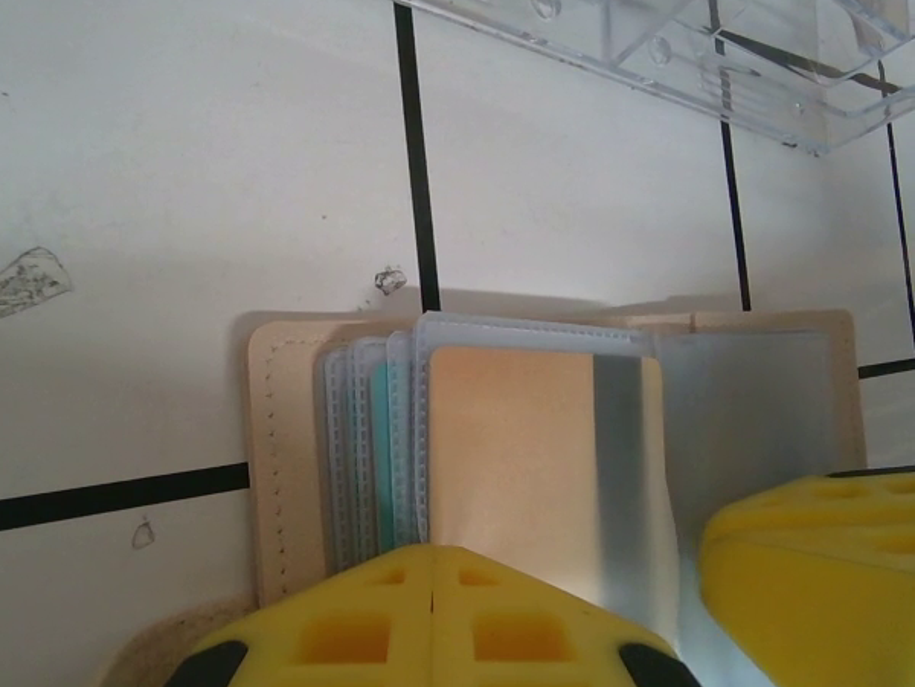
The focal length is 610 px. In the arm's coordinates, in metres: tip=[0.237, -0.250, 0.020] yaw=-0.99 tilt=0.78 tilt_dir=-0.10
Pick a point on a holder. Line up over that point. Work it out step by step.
Holder: at (287, 446)
Spot straight below the gripper: (393, 560)
Offset right in the picture ≈ -0.021 m
Offset up in the picture ≈ 0.020 m
Picture right, in the arm's axes = (cos(yaw), sin(yaw)) = (cos(-0.99), sin(-0.99)) = (0.549, -0.836)
Picture up, in the arm's axes = (-sin(yaw), cos(yaw)) = (0.836, 0.549)
Move = offset right · picture right + offset up · picture up = -0.021 · (0.549, -0.836) + 0.020 · (0.836, 0.549) = (0.005, 0.029) m
New position = tip + move = (0.237, -0.250) + (0.005, 0.029) = (0.242, -0.221) m
Distance to move = √(0.005² + 0.029²) = 0.029 m
Lined up before the move (within 0.02 m)? 0.029 ≥ 0.02, so no
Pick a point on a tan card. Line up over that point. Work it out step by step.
Tan card: at (517, 461)
Spot straight below the gripper: (393, 560)
Offset right in the picture ≈ 0.017 m
Offset up in the picture ≈ 0.017 m
Picture right, in the arm's axes = (cos(yaw), sin(yaw)) = (cos(-0.99), sin(-0.99)) = (0.549, -0.836)
Picture up, in the arm's axes = (-sin(yaw), cos(yaw)) = (0.836, 0.549)
Move = offset right · picture right + offset up · picture up = 0.017 · (0.549, -0.836) + 0.017 · (0.836, 0.549) = (0.024, -0.005) m
New position = tip + move = (0.237, -0.250) + (0.024, -0.005) = (0.261, -0.255) m
Distance to move = √(0.024² + (-0.005)²) = 0.025 m
Lined up before the move (within 0.02 m)? 0.025 ≥ 0.02, so no
